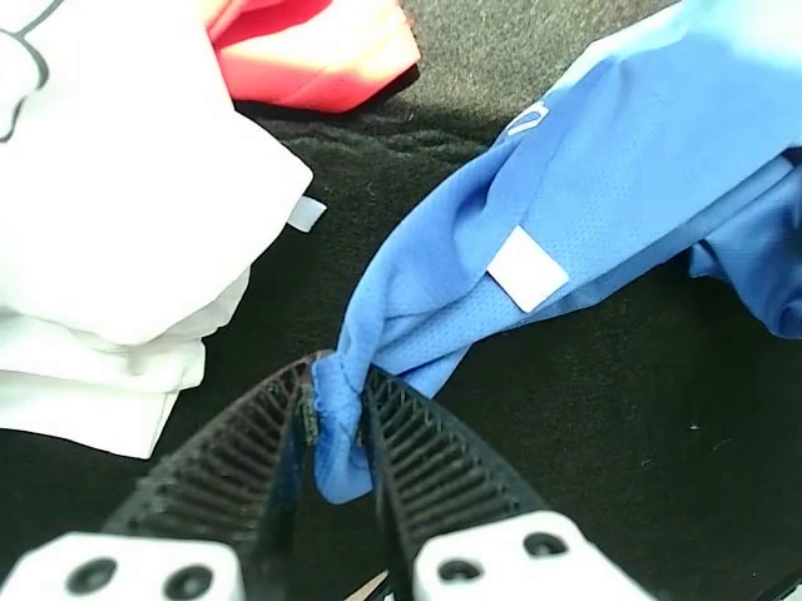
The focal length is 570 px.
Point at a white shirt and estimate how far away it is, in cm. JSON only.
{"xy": [112, 188], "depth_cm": 16.6}
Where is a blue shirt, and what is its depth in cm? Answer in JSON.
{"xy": [600, 175], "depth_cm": 13.9}
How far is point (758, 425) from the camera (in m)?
0.264
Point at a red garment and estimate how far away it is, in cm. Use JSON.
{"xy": [320, 50], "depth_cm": 18.6}
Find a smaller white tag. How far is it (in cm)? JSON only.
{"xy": [305, 214], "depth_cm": 22.3}
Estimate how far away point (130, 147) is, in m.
0.166
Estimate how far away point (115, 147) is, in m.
0.164
